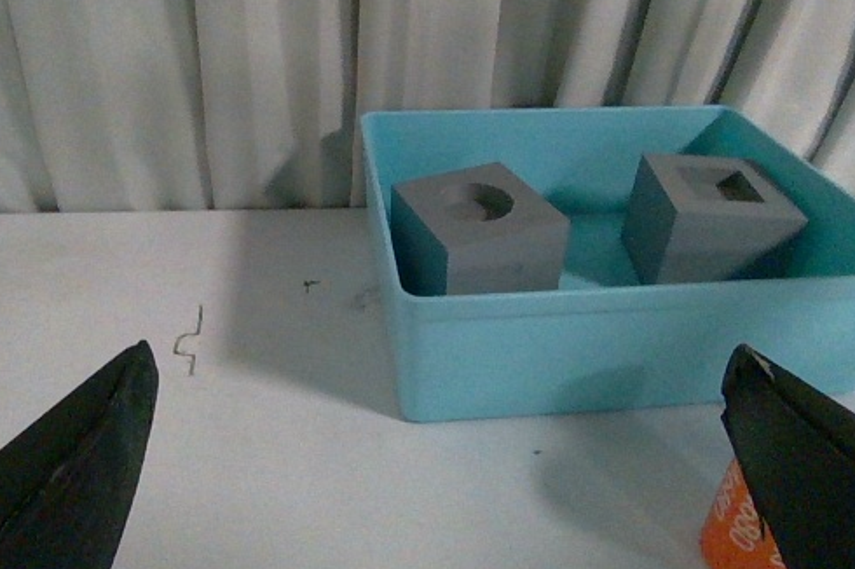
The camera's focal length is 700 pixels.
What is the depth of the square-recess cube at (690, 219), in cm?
49.0
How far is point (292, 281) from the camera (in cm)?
54.4
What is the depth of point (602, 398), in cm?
41.9
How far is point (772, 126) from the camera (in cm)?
61.3
